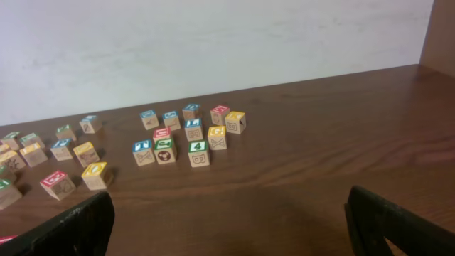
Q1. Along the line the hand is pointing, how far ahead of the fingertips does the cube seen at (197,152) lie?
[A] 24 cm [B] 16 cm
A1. A

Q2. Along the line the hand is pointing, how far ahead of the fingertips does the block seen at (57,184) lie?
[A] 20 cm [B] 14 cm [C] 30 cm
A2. A

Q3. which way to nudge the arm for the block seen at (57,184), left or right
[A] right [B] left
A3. B

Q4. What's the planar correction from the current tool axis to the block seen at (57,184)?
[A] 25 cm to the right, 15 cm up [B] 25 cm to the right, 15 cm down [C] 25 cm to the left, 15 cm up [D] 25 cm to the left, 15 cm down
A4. D

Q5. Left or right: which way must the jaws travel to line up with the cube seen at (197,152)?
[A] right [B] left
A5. B

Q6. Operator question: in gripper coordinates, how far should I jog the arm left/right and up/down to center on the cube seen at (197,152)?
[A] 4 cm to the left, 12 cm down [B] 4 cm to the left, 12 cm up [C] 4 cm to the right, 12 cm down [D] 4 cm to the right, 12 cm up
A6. A

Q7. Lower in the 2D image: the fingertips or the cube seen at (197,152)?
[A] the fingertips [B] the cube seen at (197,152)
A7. A

